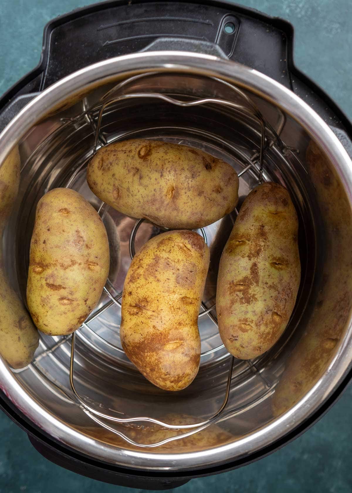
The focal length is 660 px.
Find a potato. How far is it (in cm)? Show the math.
Pixel: (259, 273)
Endpoints: (244, 359), (272, 183)
Apparent size = sqrt((272 - 244)**2 + (359 - 183)**2) = 178 px
True size ~ 12.3 cm
Distance from the camera = focal length * true size / apparent size = 660 * 12.3 / 178 = 45.6 cm
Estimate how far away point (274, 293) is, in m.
0.448
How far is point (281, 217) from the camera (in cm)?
45.8
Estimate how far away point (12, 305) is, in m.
0.464
